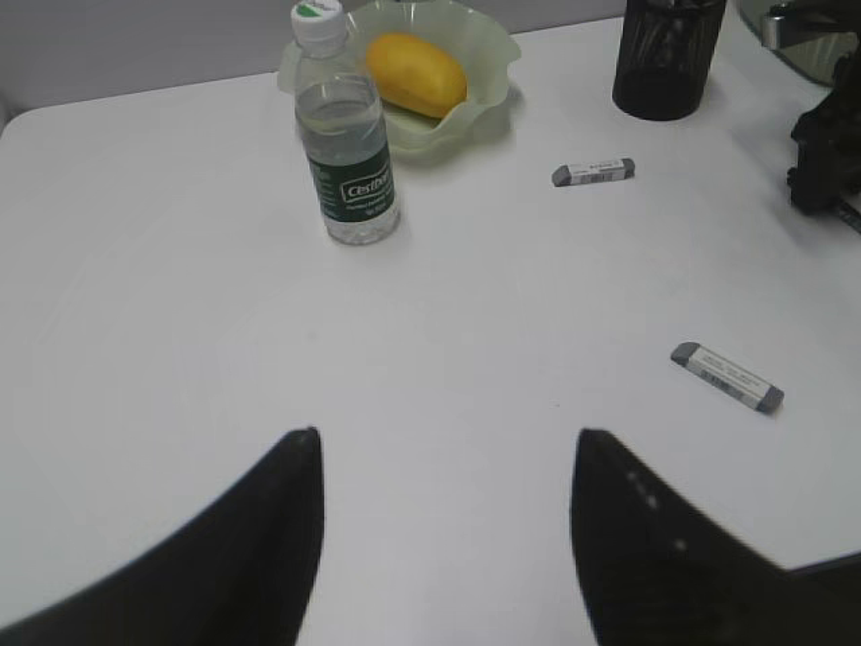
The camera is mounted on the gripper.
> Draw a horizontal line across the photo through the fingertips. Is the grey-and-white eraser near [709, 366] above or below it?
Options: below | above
above
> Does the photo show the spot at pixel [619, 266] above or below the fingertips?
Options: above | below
above
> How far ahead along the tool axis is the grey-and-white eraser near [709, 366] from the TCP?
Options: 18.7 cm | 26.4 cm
26.4 cm
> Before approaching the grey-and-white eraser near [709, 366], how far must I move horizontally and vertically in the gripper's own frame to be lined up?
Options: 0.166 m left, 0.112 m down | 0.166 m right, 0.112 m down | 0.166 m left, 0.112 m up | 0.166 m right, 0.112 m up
0.166 m right, 0.112 m down
